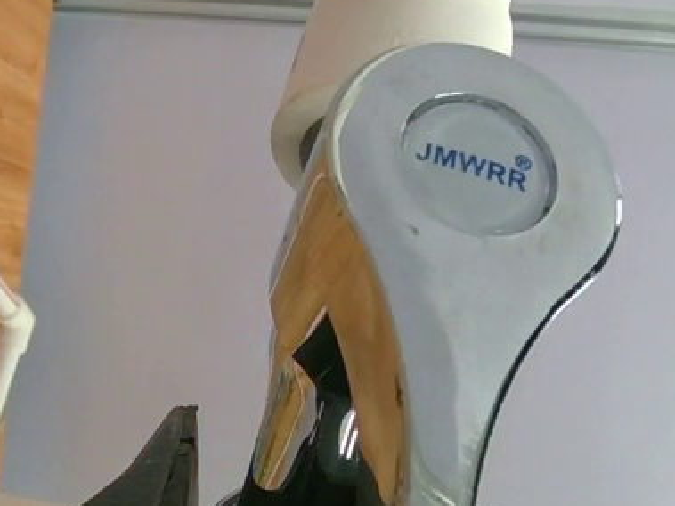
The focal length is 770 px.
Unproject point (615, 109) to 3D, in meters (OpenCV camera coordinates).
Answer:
(0.297, -0.152, 0.870)

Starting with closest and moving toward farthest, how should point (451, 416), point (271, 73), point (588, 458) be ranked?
1. point (451, 416)
2. point (588, 458)
3. point (271, 73)

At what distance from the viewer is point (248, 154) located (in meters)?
0.880

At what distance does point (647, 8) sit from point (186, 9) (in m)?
0.493

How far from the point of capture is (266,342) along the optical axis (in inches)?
33.78

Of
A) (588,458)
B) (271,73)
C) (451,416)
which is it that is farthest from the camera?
(271,73)

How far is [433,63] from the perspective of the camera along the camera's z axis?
0.105 meters

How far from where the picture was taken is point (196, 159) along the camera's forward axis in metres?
0.881

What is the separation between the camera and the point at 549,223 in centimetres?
9.6

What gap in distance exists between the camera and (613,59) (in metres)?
0.876

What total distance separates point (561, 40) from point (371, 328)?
0.856 meters

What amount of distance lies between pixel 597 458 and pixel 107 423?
542mm

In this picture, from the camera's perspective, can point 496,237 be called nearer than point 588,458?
Yes

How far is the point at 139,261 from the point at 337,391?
0.801m

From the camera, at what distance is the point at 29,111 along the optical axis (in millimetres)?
807

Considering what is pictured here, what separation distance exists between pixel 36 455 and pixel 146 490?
0.851 metres

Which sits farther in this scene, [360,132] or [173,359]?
[173,359]

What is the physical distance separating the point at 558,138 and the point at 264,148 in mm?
792

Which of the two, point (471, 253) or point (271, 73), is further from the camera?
point (271, 73)

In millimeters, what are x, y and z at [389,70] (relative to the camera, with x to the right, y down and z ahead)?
(6, -24, 104)

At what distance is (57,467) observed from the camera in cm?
84.9

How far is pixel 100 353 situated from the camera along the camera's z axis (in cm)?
86.1

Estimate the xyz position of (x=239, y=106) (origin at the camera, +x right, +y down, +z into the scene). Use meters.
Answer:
(-0.113, -0.165, 0.886)
